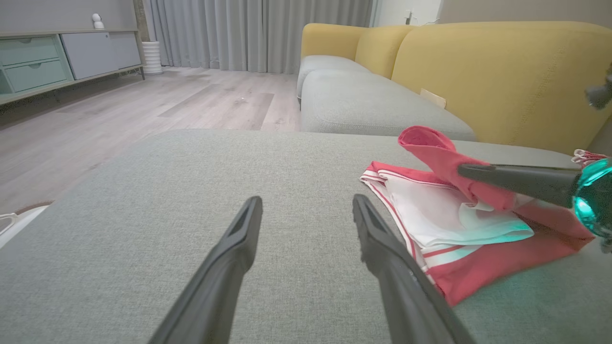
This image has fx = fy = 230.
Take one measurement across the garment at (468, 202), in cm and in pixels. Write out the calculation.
Physical size ≈ 18.6 cm
Edges: (410, 127), (521, 270)
Size in the image = sqrt((521 - 410)^2 + (270 - 127)^2) = 181 px
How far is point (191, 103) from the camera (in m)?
1.90
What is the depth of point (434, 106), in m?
0.90
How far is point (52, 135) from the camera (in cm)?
124.6
